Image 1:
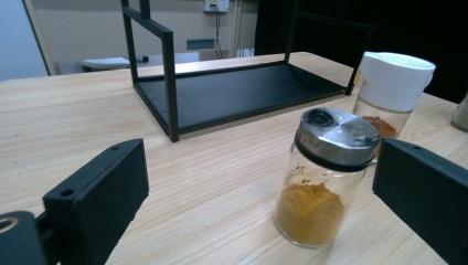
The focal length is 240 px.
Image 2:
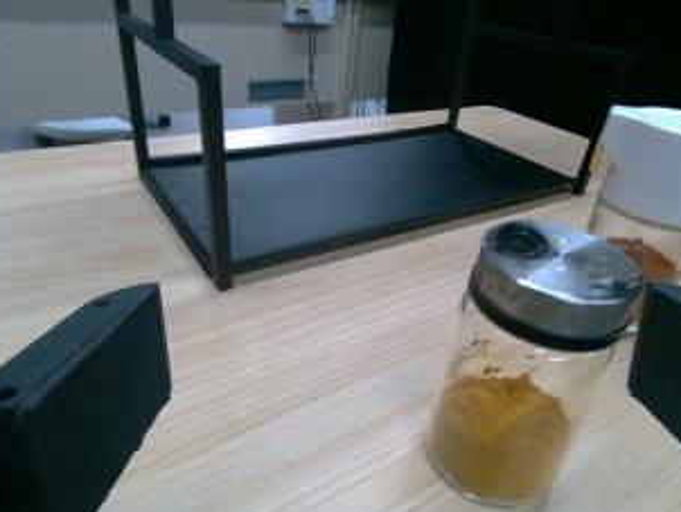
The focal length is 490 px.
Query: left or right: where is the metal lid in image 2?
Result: right
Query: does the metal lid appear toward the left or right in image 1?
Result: right
